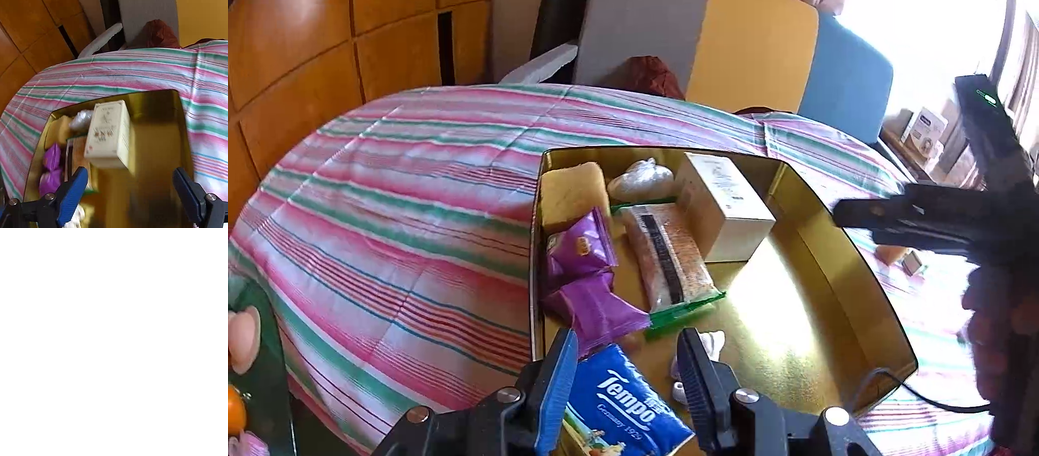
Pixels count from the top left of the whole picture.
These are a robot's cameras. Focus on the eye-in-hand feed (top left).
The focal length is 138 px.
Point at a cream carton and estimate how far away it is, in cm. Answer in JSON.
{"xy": [109, 139], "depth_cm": 18.3}
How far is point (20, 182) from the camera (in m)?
0.26
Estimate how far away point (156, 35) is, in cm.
60.8
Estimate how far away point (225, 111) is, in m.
0.22
